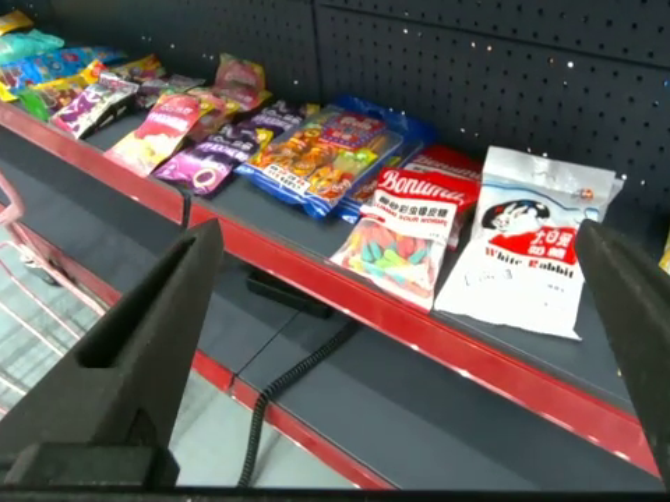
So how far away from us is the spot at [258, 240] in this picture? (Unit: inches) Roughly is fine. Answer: 22 in
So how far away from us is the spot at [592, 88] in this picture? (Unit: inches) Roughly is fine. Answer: 20 in
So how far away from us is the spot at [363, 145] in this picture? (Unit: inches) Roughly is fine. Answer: 25 in
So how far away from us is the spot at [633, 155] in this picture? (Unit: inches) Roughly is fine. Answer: 21 in
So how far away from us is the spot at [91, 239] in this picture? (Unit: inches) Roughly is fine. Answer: 47 in
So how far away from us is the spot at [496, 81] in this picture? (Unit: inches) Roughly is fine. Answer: 23 in
